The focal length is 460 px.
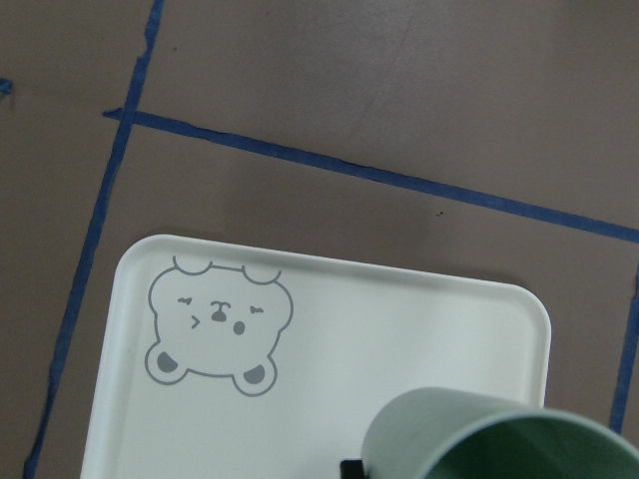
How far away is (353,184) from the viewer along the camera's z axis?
0.341m

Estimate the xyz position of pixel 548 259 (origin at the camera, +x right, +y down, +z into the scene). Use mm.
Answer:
(169, 16, 342)

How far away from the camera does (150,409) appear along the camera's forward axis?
0.323 meters

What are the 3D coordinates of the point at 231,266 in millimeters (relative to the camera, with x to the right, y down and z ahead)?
(-65, 21, 332)

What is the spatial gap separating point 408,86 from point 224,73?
138mm

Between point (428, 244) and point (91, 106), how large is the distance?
0.268 meters

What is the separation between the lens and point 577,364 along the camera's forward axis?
33.7 cm

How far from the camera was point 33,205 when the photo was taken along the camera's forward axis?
0.332 meters

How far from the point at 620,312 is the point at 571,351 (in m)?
0.048

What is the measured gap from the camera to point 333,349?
33.2 cm

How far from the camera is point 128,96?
1.112ft

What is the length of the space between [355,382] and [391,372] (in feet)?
0.088

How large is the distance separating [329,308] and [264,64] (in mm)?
188

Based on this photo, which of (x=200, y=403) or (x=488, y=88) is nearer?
(x=200, y=403)

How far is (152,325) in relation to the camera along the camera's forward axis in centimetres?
32.7

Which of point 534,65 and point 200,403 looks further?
point 534,65

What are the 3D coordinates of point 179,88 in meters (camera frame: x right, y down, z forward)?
(-0.105, -0.111, 0.341)

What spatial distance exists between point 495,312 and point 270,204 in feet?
0.600

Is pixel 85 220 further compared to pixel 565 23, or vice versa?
pixel 565 23

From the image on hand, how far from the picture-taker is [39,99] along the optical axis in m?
0.337

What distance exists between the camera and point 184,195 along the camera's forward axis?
1.102 feet
